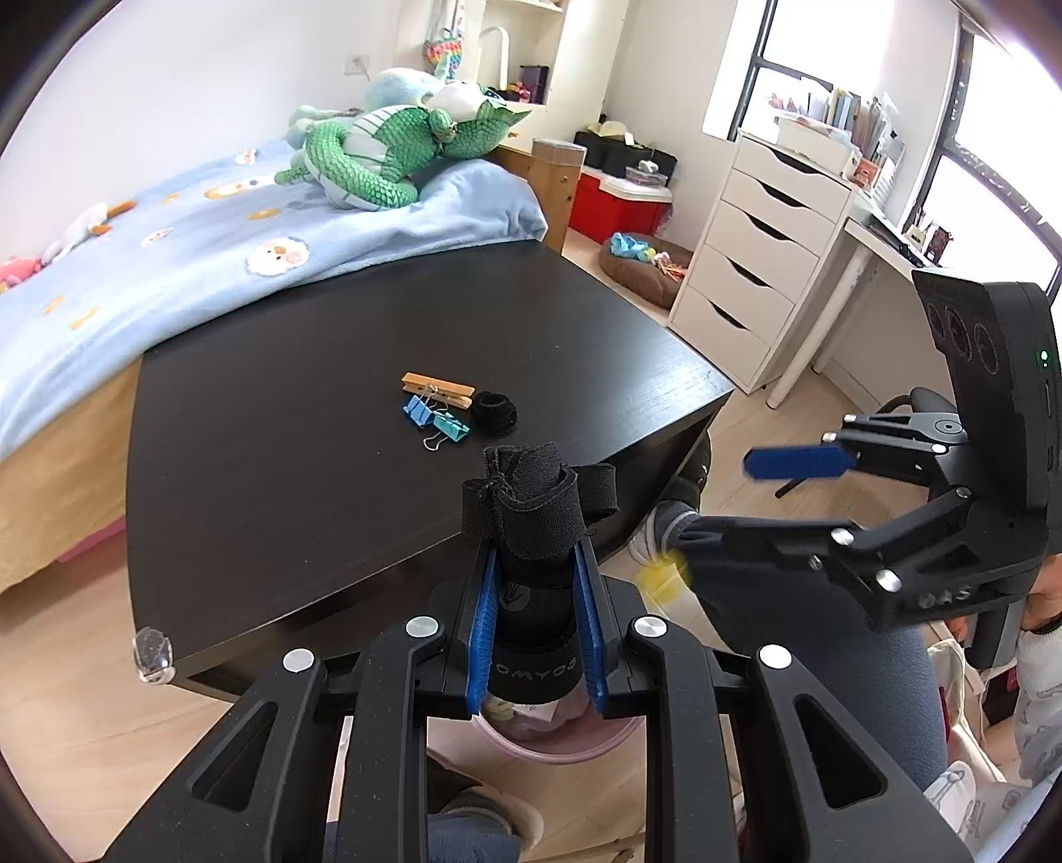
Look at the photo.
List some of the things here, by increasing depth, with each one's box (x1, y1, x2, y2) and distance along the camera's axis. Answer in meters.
- black hair tie: [471, 391, 518, 437]; 0.308 m
- blue binder clip: [403, 395, 435, 429]; 0.309 m
- wooden clothespin: [402, 372, 475, 410]; 0.321 m
- pink trash bin: [471, 708, 644, 765]; 0.383 m
- green dragon plush toy: [275, 82, 524, 210]; 0.454 m
- white drawer cabinet: [669, 135, 857, 393]; 0.875 m
- brown pet bed: [599, 234, 692, 309]; 1.294 m
- red storage box: [569, 168, 671, 243]; 1.474 m

